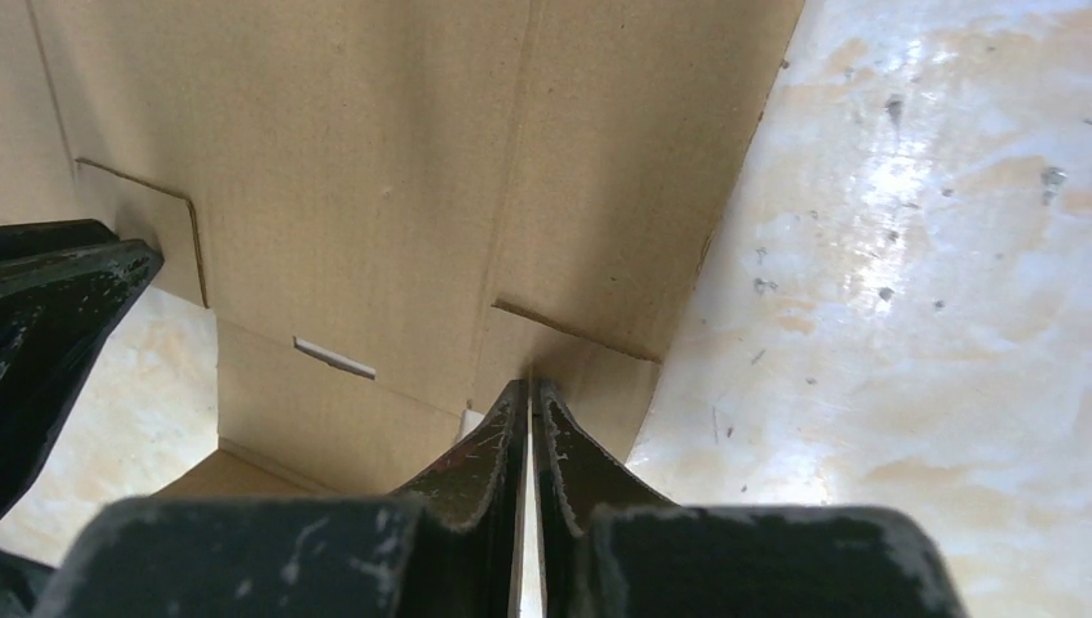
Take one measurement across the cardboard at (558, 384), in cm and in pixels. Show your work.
Actual size ≈ 4.6 cm
Opposite edges: (480, 357), (645, 414)
Apparent size = √((645 − 480)² + (414 − 357)²) = 175 px
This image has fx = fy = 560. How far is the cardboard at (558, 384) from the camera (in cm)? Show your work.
Depth = focal length × actual size / apparent size = 560 × 4.6 / 175 = 14.7 cm
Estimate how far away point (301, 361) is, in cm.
17.6
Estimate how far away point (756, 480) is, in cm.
14.6
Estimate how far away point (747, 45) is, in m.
0.103
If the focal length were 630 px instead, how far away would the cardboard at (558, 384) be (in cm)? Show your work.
Depth = focal length × actual size / apparent size = 630 × 4.6 / 175 = 16.6 cm
